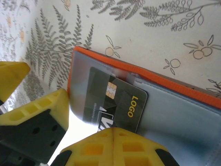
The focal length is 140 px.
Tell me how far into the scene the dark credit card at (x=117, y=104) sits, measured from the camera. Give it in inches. 4.1 inches.
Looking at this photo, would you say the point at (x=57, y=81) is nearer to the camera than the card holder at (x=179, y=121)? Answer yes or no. No.
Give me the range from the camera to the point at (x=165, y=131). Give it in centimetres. 8.6 centimetres.
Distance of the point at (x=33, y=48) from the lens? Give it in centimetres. 19.7 centimetres.
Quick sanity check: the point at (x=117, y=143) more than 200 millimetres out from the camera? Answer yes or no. No.
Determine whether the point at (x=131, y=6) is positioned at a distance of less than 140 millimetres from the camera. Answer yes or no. Yes.
